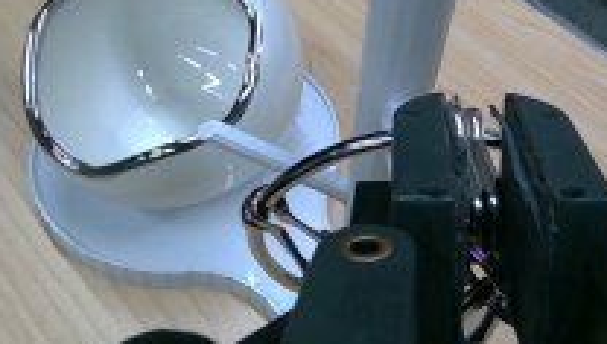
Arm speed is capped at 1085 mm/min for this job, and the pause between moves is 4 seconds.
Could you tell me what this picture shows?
A dark gripper holds shiny metal rings near a white cup-like vessel with a silver rim, which sits on a white base on a light wooden surface.
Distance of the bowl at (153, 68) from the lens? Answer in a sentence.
It's 37.3 cm away.
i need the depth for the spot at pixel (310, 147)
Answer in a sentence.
It's roughly 37.9 cm from the lens.
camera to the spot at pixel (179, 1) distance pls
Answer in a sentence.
Its depth is about 35.1 cm.
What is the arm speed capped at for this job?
1085 mm/min
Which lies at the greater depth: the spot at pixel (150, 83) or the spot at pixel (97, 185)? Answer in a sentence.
The farther one is the spot at pixel (150, 83).
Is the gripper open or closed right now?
It is closed around some shiny metal pieces.
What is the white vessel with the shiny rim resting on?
It is resting on a white base with a rounded edge.
